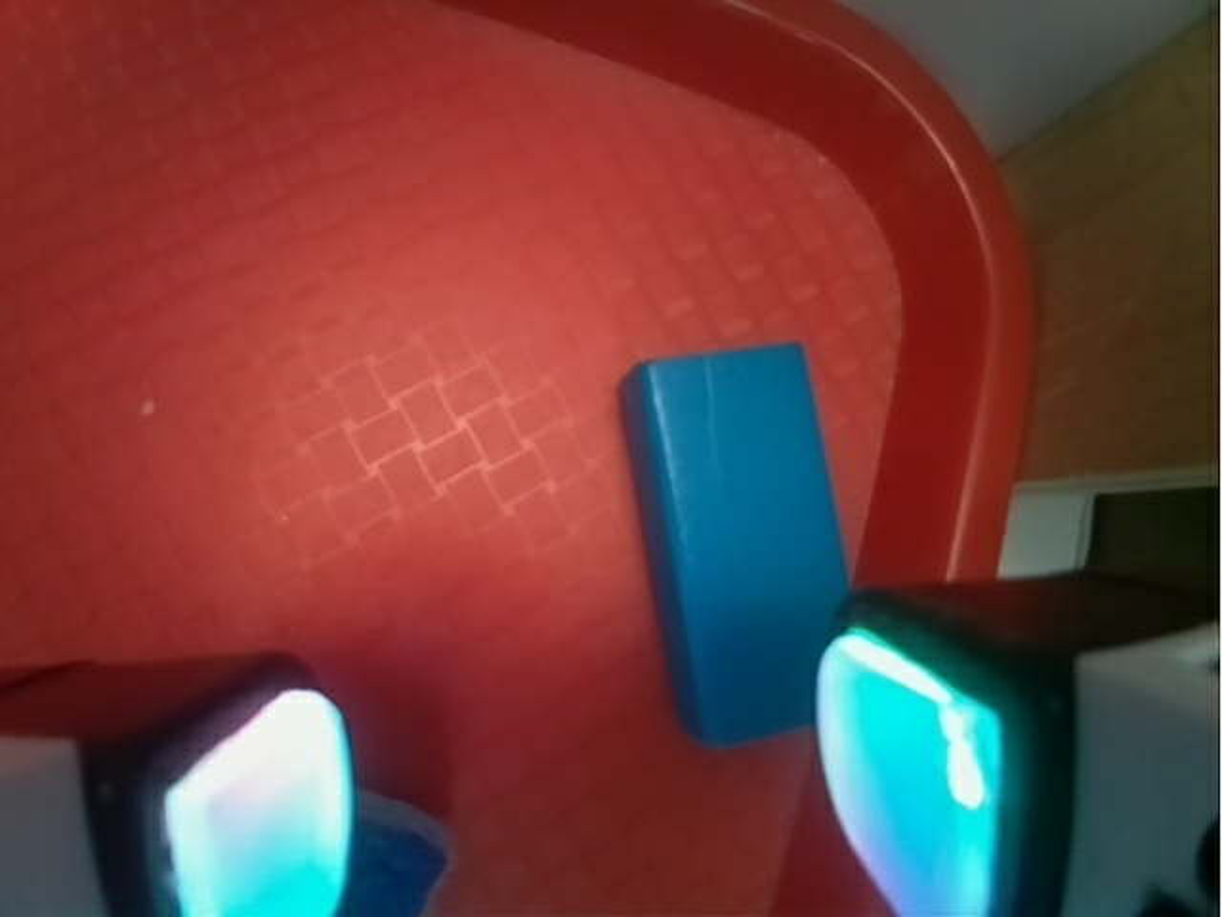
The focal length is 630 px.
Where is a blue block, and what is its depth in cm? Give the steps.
Pixel: (736, 535)
Endpoints: (712, 354), (779, 732)
Size in the image = sqrt((779 - 712)^2 + (732 - 354)^2) = 384 px
True size ≈ 6.0 cm
Distance from the camera = focal length * true size / size in the image = 630 * 6.0 / 384 = 9.8 cm
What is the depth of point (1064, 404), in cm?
10.2
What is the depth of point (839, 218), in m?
0.123
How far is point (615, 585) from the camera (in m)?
0.109
